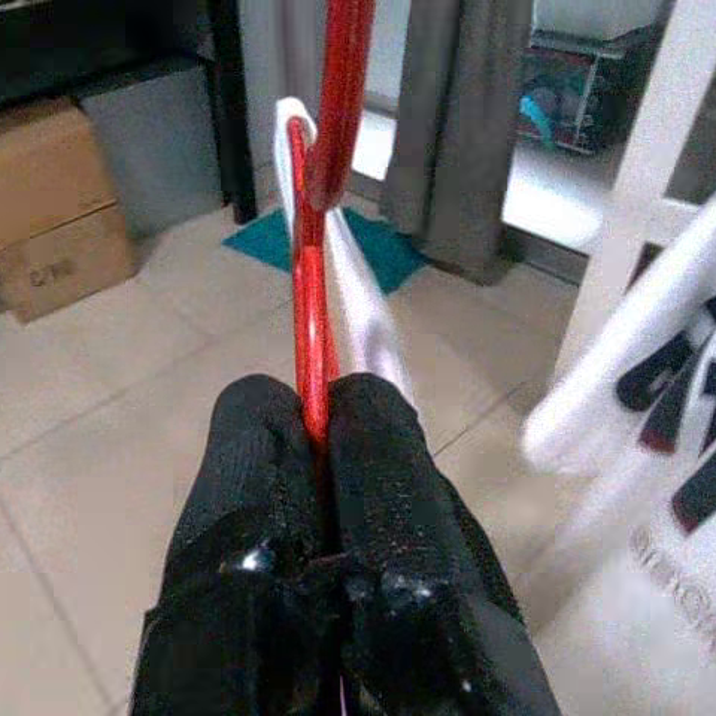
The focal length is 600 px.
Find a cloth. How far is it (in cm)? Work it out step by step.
Location: (458, 108)
Edges: (397, 125), (514, 142)
Size in pixels = sqrt((514 - 397)**2 + (142 - 125)**2) = 118 px
Actual size ~ 22.8 cm
Distance = focal length * actual size / size in pixels = 600 * 22.8 / 118 = 115.9 cm
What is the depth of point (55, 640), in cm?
85.5
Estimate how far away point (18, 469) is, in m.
1.087
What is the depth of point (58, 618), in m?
0.877
